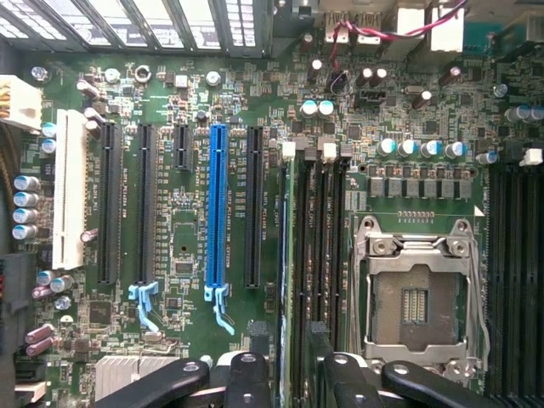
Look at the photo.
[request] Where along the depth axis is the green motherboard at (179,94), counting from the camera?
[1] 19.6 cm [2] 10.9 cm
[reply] 1
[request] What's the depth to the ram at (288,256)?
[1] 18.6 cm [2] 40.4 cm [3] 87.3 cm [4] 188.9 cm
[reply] 1
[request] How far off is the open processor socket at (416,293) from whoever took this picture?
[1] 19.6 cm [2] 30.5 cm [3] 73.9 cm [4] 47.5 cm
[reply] 1
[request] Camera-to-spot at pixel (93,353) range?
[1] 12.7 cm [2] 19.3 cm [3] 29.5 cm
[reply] 2
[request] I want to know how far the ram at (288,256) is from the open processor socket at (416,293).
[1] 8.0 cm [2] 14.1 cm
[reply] 1
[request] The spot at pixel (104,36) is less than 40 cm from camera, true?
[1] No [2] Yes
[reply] 2
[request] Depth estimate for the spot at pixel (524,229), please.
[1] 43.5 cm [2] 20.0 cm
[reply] 2
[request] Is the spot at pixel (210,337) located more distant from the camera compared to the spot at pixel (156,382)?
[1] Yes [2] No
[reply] 1
